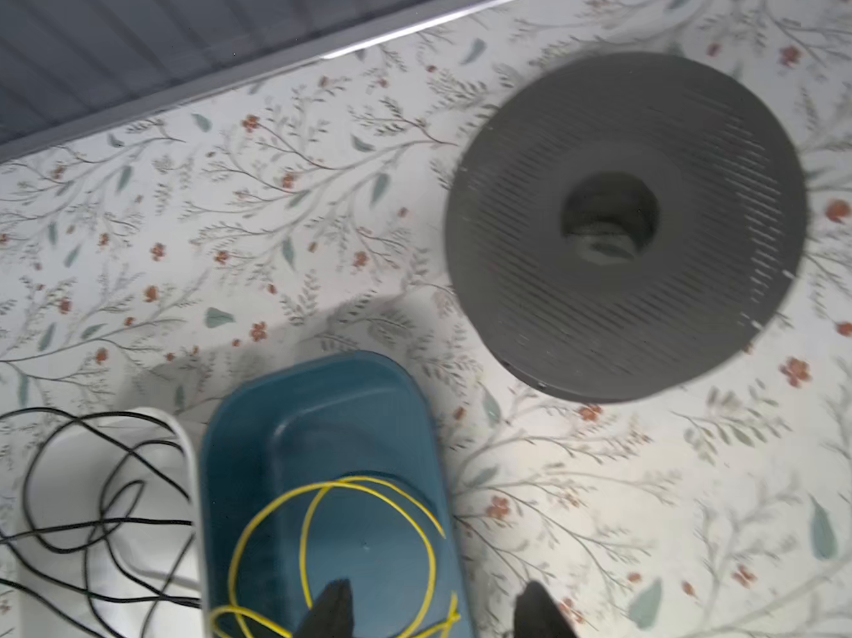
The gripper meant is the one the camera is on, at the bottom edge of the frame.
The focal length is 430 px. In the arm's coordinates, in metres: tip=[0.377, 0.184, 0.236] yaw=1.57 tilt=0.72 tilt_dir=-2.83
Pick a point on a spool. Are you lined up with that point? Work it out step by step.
Spool: at (708, 185)
Spot straight below the gripper: (512, 504)
Offset right in the picture ≈ 0.123 m
Offset up in the picture ≈ 0.170 m
Picture right, in the arm's axes = (cos(yaw), sin(yaw)) = (cos(1.57), sin(1.57)) = (0.001, 1.000)
Picture up, in the arm's axes = (-sin(yaw), cos(yaw)) = (-1.000, 0.001)
Move = offset right × picture right + offset up × picture up = 0.123 × (0.001, 1.000) + 0.170 × (-1.000, 0.001) = (-0.170, 0.123) m
Target = tip + move = (0.377, 0.184) + (-0.170, 0.123) = (0.207, 0.307) m
Distance to move = √((-0.170)² + 0.123²) = 0.210 m
Lined up (within 0.02 m)? 0.210 ≥ 0.02, so no
